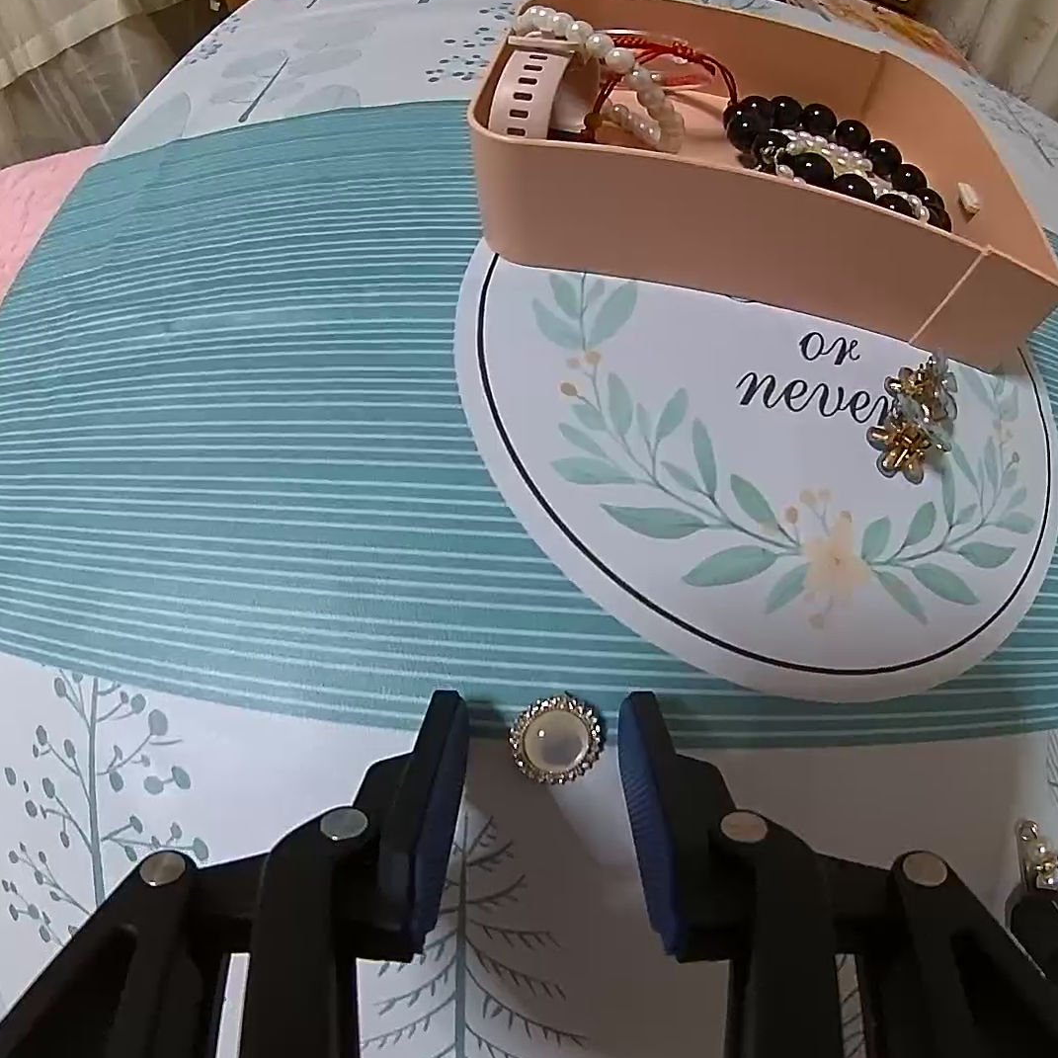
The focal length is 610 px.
Which side border of the image, left or right, has more space between it and the pink box located at (688, 217)?
=> left
If the pink box located at (688, 217) were shoved to the left across the picture, would it head toward the edge or the middle?
=> the middle
